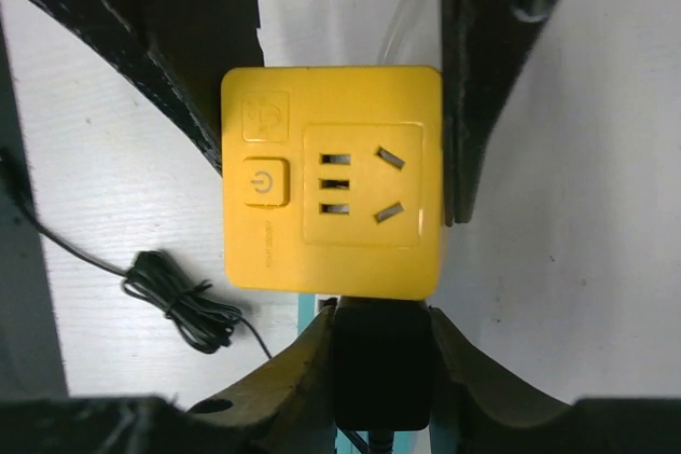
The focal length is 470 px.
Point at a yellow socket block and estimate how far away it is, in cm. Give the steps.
Pixel: (332, 129)
Edge pixels: (332, 68), (332, 292)
Span in the image = 292 - 68 = 224 px
Physical span: about 5.2 cm
Distance = focal length * physical span / span in the image = 470 * 5.2 / 224 = 10.9 cm
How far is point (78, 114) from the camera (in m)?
0.225
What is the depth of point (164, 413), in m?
0.036
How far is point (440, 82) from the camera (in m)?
0.103
